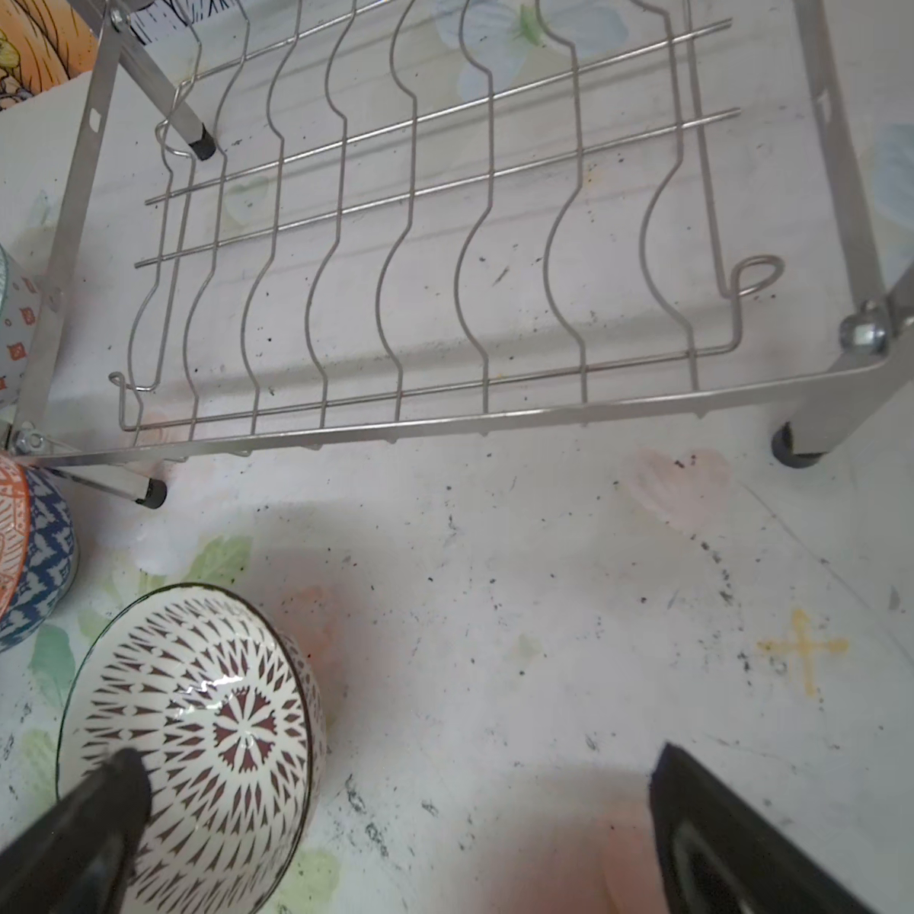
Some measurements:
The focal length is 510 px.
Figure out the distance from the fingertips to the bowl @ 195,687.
About 17 centimetres
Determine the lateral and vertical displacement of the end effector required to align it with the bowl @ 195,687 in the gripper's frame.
9 centimetres to the left, then 9 centimetres down
